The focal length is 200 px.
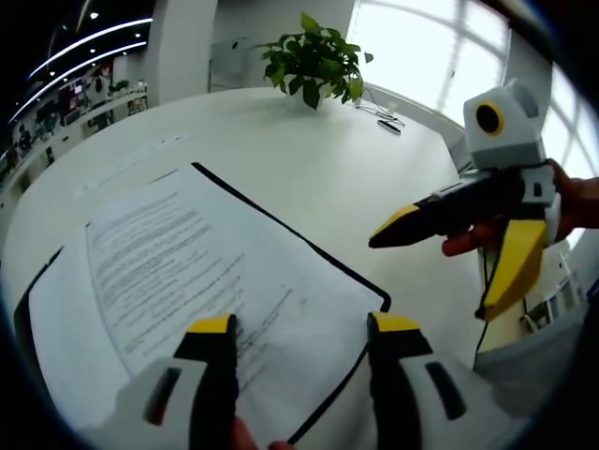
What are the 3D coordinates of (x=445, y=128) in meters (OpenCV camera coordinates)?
(1.502, -1.005, 1.472)

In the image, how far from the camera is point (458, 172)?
54.1 centimetres

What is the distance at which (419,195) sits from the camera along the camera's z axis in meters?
0.314

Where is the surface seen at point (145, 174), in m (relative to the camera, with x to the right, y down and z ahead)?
(-0.249, -0.080, 0.233)

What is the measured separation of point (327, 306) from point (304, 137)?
36.6cm

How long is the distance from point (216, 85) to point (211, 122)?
3180 mm

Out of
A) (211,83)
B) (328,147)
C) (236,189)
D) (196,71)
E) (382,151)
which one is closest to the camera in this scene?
(236,189)

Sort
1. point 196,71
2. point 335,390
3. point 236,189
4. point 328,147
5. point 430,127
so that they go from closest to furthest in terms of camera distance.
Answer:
point 335,390, point 236,189, point 328,147, point 430,127, point 196,71

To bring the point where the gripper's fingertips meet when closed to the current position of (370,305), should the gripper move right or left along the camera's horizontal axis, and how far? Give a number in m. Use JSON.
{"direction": "right", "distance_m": 0.051}

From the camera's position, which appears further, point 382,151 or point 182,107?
point 182,107

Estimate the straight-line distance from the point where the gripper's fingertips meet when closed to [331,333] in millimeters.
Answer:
24

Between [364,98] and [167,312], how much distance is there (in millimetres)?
2370

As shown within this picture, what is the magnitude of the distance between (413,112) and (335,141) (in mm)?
1885

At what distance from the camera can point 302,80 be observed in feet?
1.625

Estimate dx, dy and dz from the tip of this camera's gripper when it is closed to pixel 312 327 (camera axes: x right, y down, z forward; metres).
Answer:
(0.003, 0.012, 0.008)

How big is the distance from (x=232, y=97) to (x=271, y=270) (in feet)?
2.750

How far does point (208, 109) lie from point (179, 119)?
127mm

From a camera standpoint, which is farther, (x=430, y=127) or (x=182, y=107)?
(x=430, y=127)

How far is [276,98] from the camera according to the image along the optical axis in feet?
2.415

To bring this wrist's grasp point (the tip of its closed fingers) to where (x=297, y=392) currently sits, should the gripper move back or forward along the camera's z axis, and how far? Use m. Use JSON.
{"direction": "back", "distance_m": 0.026}

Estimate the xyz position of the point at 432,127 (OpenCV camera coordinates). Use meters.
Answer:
(1.371, -1.028, 1.548)

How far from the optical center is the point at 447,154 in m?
0.705

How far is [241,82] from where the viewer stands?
7.628 feet

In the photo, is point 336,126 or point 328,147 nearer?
point 328,147

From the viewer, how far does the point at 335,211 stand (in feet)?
0.777

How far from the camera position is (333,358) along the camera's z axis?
10.8 centimetres

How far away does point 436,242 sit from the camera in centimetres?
23.0
